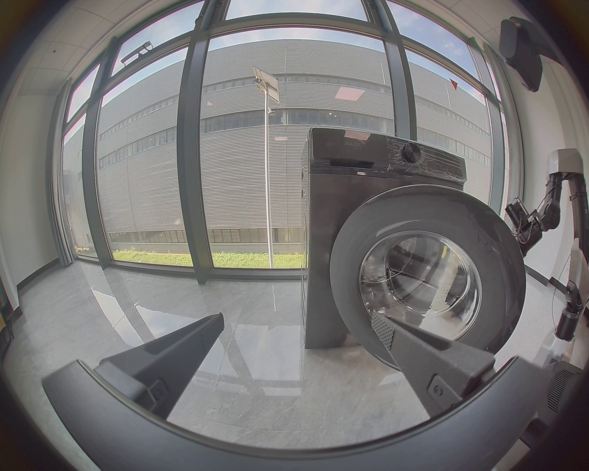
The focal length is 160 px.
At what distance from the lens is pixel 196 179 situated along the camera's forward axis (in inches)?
38.00

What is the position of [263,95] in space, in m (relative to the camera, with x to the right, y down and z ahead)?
(-0.205, -0.932, 0.845)

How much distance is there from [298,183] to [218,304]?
937 mm

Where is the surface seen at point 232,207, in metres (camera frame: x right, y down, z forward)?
(-0.439, -0.197, 1.081)

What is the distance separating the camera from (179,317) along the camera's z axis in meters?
0.751

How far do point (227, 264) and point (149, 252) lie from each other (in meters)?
0.831

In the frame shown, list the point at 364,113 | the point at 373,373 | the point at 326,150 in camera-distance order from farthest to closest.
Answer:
the point at 364,113 > the point at 373,373 > the point at 326,150

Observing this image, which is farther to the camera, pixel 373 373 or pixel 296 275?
pixel 296 275

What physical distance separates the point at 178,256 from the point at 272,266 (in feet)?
2.771

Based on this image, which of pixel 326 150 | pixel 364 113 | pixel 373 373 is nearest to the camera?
pixel 326 150

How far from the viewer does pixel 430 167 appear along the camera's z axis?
0.371 metres

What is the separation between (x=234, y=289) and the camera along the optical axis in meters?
1.054

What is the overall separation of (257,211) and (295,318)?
72.9cm

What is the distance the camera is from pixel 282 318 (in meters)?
0.818

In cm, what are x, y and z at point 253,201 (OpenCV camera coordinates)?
(-27.9, -22.9, 107.0)

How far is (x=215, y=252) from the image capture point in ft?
3.888

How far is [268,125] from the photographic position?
912 mm

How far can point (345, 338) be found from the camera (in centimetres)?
58.7

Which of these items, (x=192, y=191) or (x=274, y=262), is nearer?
(x=192, y=191)

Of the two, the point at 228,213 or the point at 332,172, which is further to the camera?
the point at 228,213

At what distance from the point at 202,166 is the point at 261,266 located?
0.868m

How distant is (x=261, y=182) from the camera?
1.031 metres

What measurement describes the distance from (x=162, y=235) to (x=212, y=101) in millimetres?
1136
